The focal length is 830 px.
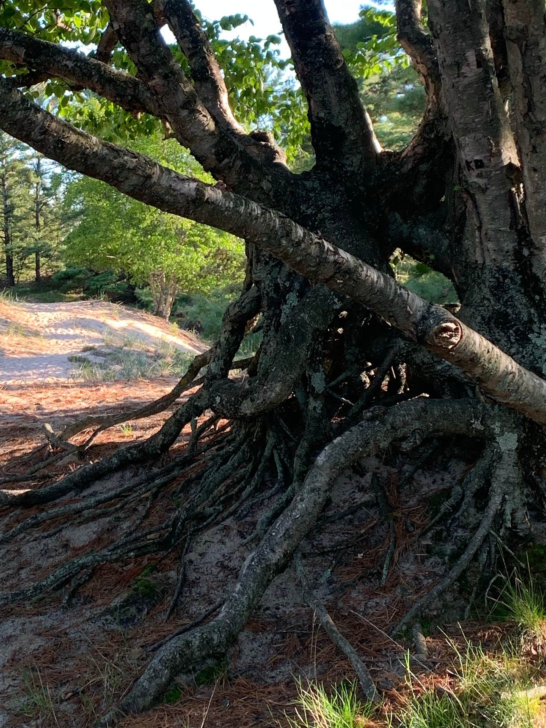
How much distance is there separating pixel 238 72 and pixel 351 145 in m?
3.14

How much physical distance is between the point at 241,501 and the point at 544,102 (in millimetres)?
2634

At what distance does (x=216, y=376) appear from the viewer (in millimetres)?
5597

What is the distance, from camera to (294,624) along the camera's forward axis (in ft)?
12.9

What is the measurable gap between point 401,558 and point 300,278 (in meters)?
1.67

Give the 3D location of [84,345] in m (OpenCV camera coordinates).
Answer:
(-4.61, -0.49, 19.97)

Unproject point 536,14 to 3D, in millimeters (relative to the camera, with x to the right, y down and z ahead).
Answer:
(1104, -1501, 3597)

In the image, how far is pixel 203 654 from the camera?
365cm

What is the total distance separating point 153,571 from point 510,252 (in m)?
2.42

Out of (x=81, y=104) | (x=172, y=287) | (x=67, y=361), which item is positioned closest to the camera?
(x=81, y=104)

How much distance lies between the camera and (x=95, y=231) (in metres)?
27.4

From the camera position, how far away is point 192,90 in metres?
3.34

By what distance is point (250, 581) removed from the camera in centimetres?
382

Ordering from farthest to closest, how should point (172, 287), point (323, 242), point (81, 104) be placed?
1. point (172, 287)
2. point (81, 104)
3. point (323, 242)

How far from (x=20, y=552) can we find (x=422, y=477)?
2.37 meters

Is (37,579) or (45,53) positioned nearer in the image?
(45,53)

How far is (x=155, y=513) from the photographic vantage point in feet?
17.0

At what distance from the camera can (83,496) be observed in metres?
5.52

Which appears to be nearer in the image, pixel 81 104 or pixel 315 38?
pixel 315 38

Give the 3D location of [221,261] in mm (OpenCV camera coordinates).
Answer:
(-1777, -3531, 27880)

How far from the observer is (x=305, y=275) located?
9.87 ft

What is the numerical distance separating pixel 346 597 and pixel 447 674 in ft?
2.46

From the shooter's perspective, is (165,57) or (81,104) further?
(81,104)
